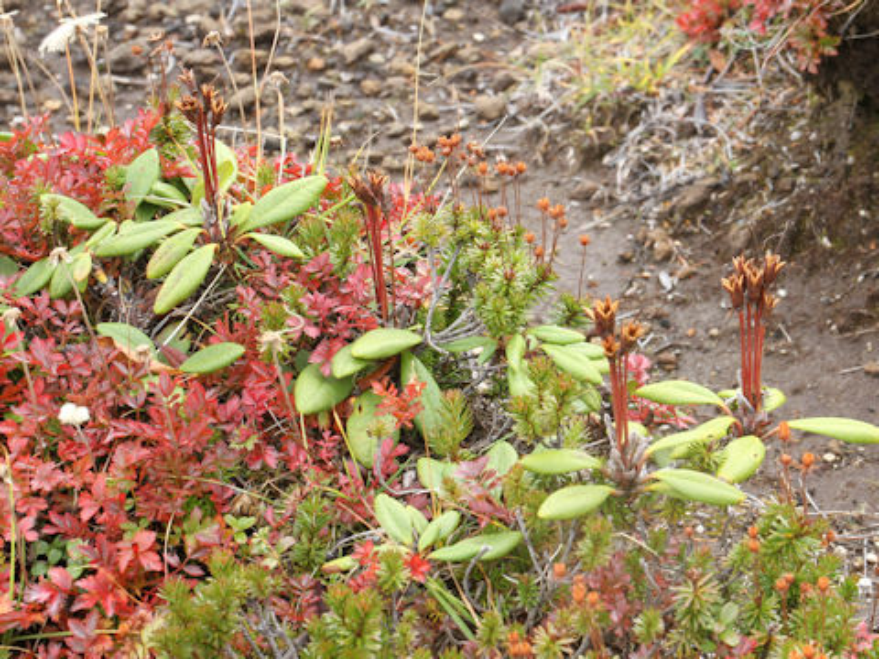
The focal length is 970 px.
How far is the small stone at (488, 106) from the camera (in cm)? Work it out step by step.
Edges: (473, 107), (507, 107)
Actual size ≈ 18.6 cm
Size in the image = 507 − 473 = 34 px
Distance from the camera = focal length × actual size ÷ size in the image = 970 × 18.6 ÷ 34 = 530.6 cm
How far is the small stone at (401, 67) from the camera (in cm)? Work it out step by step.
Edges: (387, 65), (415, 71)
Actual size ≈ 16.6 cm
Size in the image = √((415 − 387)² + (71 − 65)²) = 29 px
Distance from the camera = focal length × actual size ÷ size in the image = 970 × 16.6 ÷ 29 = 555.2 cm
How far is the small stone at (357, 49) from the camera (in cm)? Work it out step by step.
Edges: (342, 57), (374, 44)
Actual size ≈ 20.6 cm
Size in the image = √((374 − 342)² + (57 − 44)²) = 35 px
Distance from the camera = focal length × actual size ÷ size in the image = 970 × 20.6 ÷ 35 = 570.9 cm
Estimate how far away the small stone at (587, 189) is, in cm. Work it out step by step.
Edges: (571, 190), (599, 190)
Actual size ≈ 13.6 cm
Size in the image = 599 − 571 = 28 px
Distance from the camera = focal length × actual size ÷ size in the image = 970 × 13.6 ÷ 28 = 471.1 cm
